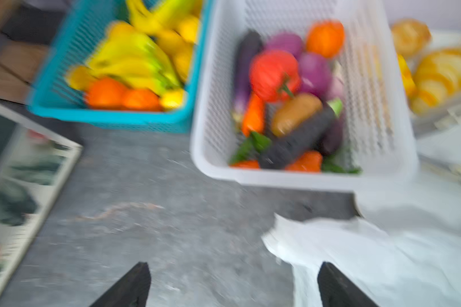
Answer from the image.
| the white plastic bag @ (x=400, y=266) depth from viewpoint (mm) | 234 |
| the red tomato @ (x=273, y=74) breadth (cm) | 7.4 |
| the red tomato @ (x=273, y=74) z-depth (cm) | 28.3 |
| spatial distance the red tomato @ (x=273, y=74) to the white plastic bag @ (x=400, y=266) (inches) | 11.2 |
